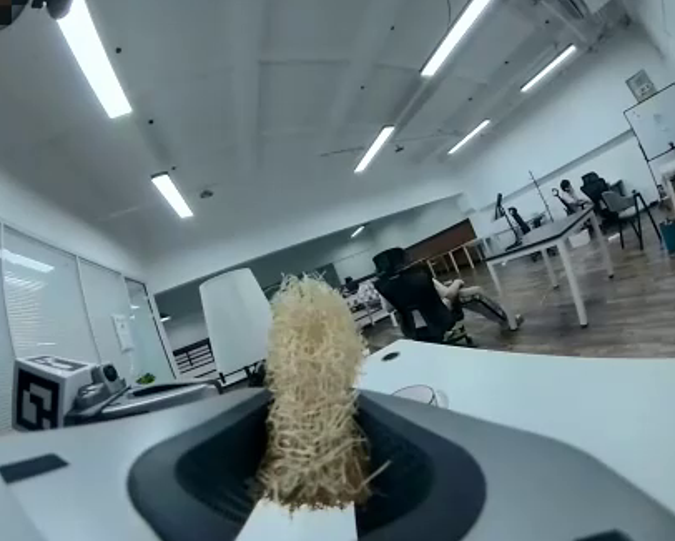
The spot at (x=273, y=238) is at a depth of 4.89 meters.
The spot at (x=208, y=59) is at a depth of 2.06 meters.
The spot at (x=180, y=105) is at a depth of 2.44 meters.
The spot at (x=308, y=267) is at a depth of 5.63 meters.
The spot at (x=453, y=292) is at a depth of 2.08 meters.
